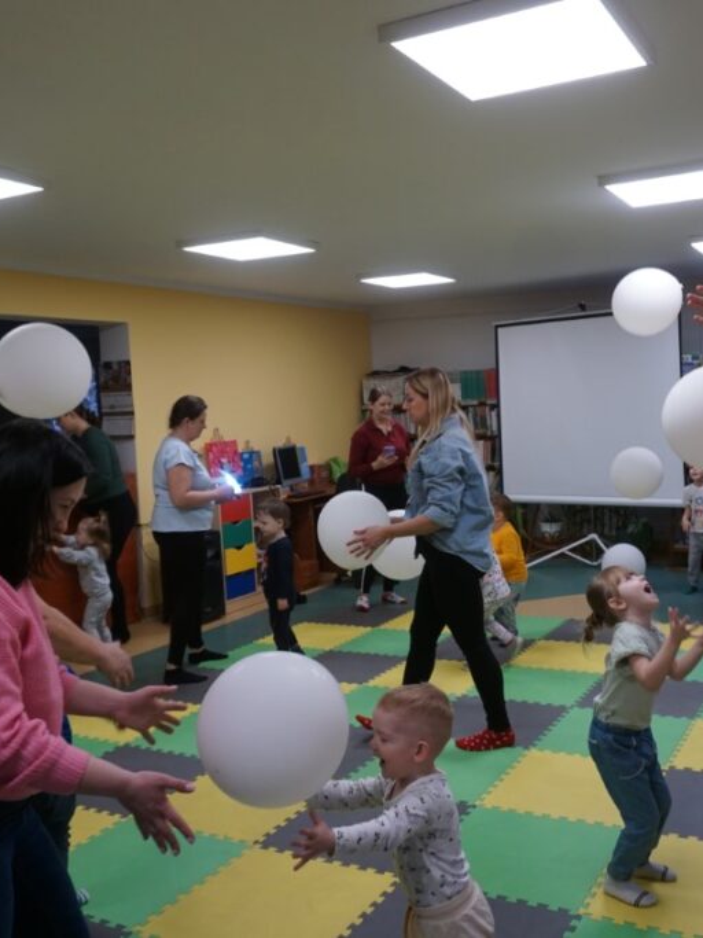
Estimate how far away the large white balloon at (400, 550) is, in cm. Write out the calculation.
Edge pixels: (396, 510), (397, 582)
Real size ~ 35.9 cm
Apparent size = sqrt((397 - 396)**2 + (582 - 510)**2) = 72 px
Focal length ~ 890 px
Distance = focal length * real size / apparent size = 890 * 35.9 / 72 = 443.8 cm
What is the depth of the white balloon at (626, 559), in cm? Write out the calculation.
Edge pixels: (600, 558), (646, 565)
Real size ~ 27.5 cm
Apparent size = sqrt((646 - 600)**2 + (565 - 558)**2) = 47 px
Distance = focal length * real size / apparent size = 890 * 27.5 / 47 = 520.7 cm
